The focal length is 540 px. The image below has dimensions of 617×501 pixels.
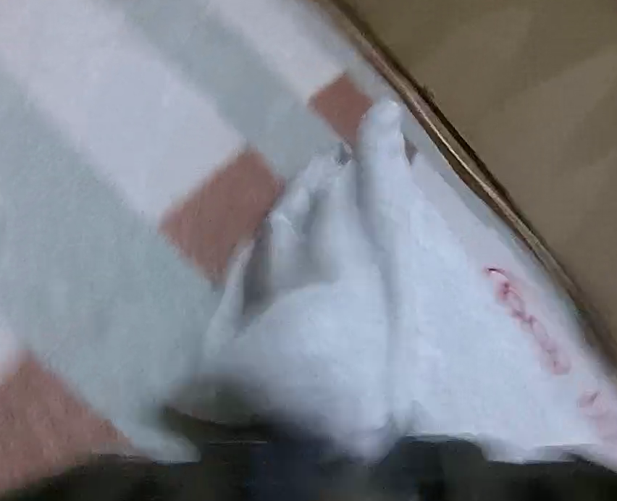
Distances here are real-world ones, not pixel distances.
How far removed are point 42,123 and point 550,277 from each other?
376 millimetres

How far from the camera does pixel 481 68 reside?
38.1cm

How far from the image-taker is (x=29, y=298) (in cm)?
13.2

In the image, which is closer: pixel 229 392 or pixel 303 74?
pixel 229 392

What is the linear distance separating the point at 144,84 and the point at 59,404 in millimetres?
129

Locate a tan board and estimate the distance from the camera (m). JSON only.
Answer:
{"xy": [534, 80], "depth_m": 0.368}

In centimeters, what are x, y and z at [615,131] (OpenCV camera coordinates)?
(23.1, -9.5, 35.8)

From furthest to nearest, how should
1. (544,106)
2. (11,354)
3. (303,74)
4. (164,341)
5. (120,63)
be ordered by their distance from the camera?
(544,106) > (303,74) > (120,63) > (164,341) > (11,354)

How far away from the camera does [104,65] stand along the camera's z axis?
0.19 metres

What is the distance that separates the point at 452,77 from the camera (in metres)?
0.39

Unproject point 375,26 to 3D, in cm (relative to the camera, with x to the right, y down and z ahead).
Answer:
(5.0, -17.5, 39.4)

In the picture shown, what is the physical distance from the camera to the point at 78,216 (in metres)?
0.15

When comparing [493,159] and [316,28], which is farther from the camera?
[493,159]

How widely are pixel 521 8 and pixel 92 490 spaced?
0.39 m

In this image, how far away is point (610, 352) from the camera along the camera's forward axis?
1.410 feet

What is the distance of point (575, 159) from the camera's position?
0.38 metres

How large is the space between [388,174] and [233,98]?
0.08 metres

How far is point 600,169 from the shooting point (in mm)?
377
